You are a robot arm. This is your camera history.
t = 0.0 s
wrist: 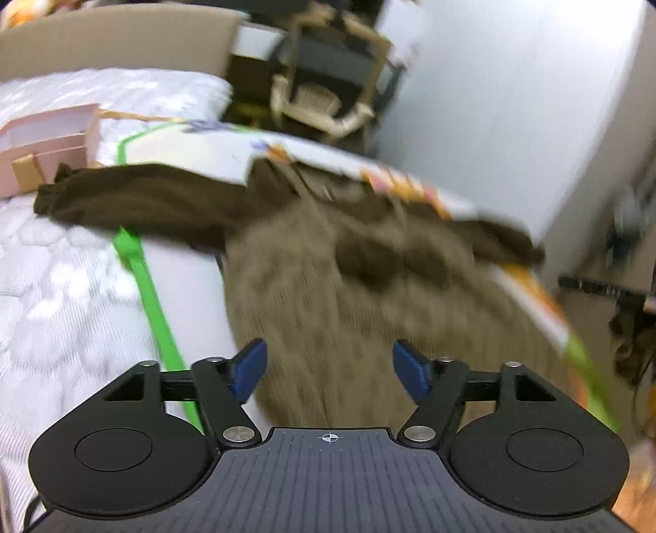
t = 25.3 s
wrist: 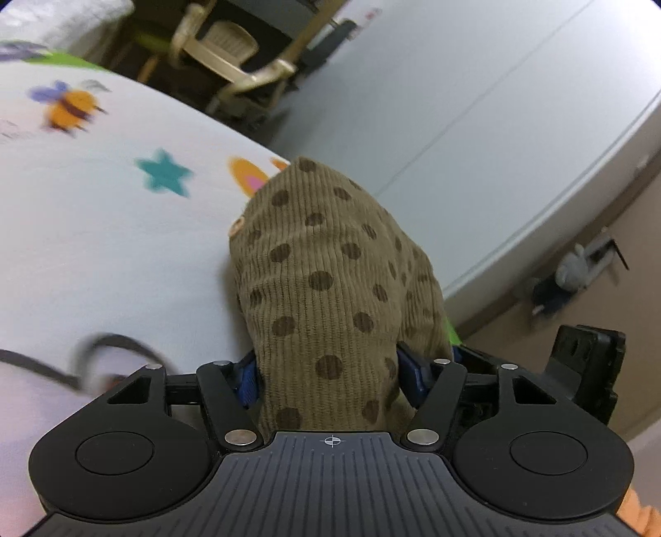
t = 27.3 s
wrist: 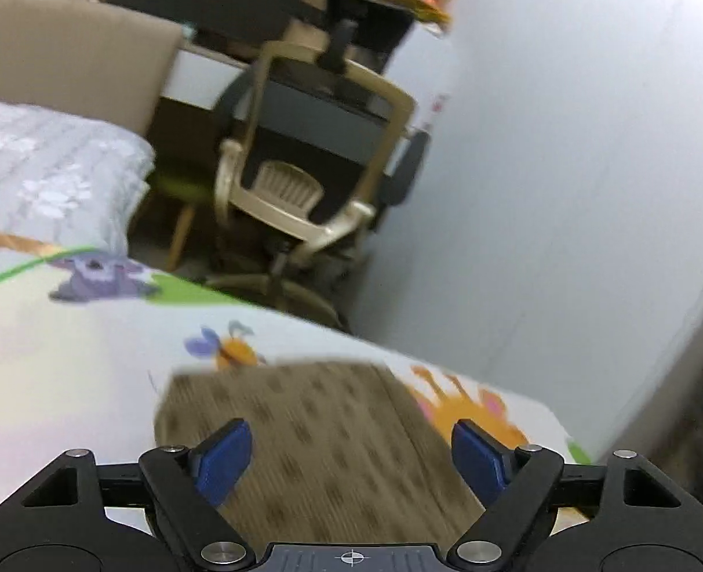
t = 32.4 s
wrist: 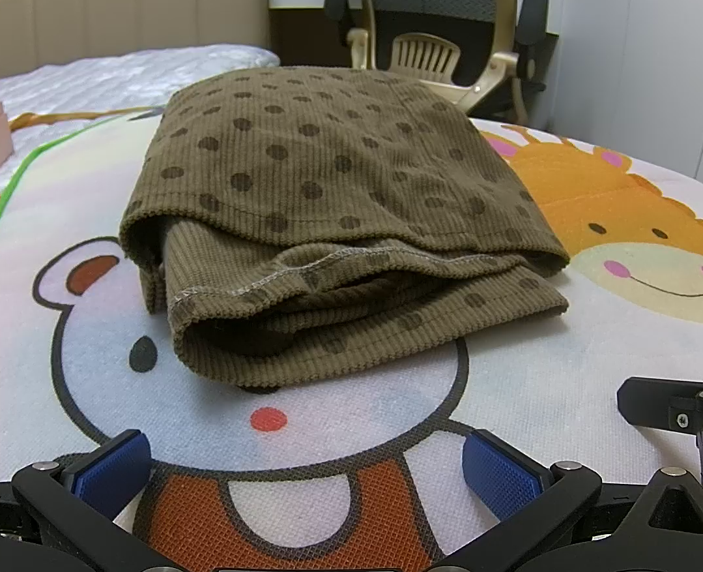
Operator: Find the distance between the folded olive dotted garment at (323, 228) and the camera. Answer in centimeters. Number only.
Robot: 20.3
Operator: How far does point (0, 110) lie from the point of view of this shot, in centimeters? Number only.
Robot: 39.2
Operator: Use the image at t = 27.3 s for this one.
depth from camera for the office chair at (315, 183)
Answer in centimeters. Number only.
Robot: 118.0
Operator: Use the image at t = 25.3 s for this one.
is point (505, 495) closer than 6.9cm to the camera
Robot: yes
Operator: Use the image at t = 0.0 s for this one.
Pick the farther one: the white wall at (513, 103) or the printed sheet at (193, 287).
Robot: white wall
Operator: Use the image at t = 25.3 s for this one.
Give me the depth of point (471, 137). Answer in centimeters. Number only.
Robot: 74.0
